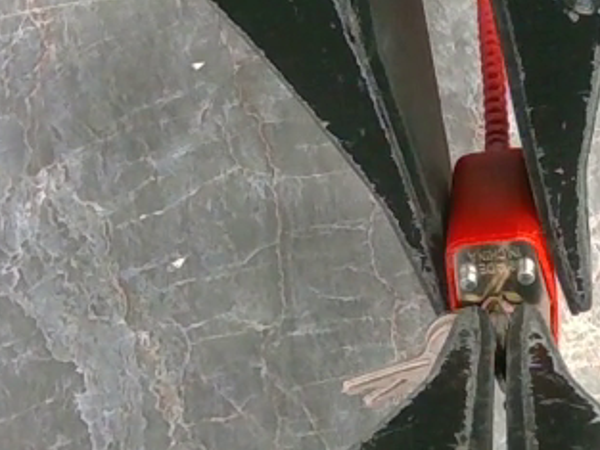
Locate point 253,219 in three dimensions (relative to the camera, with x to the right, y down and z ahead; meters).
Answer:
(-0.013, -0.002, 0.282)

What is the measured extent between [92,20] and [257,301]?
122mm

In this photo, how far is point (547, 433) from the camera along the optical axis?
0.086m

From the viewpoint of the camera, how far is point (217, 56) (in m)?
0.307

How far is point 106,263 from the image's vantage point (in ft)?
0.935

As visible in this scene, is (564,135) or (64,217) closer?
(564,135)

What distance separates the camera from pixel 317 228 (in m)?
0.278

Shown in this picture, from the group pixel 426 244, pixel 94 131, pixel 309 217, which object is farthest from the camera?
pixel 94 131

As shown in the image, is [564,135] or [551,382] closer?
[551,382]

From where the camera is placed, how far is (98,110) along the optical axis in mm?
305

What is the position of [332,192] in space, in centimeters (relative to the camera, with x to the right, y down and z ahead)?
(1.2, -1.1, 28.2)

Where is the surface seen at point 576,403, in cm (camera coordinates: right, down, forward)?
(3.3, 2.1, 9.5)

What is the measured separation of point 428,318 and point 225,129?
0.096 m

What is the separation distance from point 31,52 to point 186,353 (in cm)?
12.3

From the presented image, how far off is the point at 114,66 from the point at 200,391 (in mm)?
120

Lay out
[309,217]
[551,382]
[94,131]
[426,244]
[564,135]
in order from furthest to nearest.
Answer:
[94,131] → [309,217] → [426,244] → [564,135] → [551,382]

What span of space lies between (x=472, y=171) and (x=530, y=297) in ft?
0.094

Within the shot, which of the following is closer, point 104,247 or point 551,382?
point 551,382

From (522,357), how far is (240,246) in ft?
0.573

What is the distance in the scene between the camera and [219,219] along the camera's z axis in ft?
0.933

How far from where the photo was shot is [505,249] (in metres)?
0.141

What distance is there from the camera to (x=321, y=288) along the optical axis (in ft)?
0.888

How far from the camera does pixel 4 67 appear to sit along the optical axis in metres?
0.317
